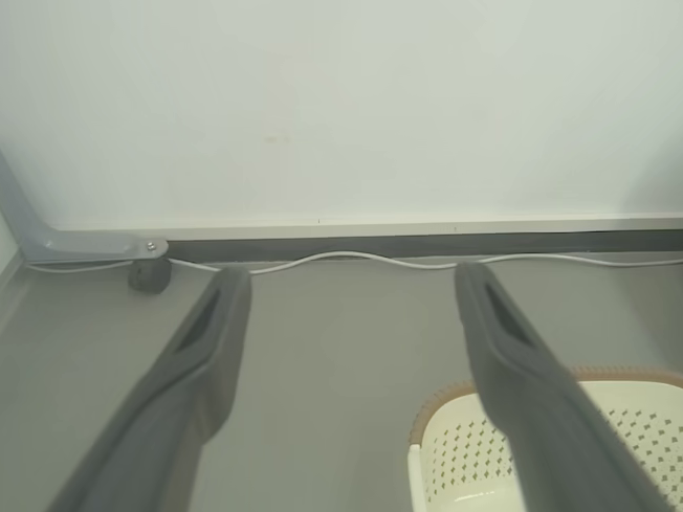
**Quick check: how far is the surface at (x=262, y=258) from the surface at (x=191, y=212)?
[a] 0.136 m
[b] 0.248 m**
a

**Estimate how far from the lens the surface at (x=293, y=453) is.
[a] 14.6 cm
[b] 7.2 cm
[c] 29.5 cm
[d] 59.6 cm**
d

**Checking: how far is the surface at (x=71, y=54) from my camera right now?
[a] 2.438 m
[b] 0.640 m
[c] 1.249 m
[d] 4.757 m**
b

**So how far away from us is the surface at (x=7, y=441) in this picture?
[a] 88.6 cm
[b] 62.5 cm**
b

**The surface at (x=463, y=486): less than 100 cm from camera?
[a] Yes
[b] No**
a

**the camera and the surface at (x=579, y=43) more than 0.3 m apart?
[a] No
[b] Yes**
b

